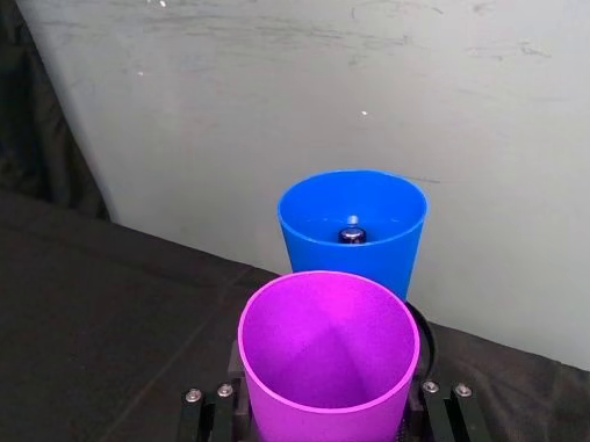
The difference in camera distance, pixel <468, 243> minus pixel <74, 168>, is -26 cm.
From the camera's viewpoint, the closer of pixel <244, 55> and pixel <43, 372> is pixel <43, 372>.
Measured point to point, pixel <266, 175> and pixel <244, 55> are 20 cm apart.
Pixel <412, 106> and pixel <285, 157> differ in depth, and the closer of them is pixel <412, 106>.
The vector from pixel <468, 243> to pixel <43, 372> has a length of 55 cm.
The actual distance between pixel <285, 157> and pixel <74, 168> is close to 48 cm.
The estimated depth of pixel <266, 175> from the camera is 77 cm.
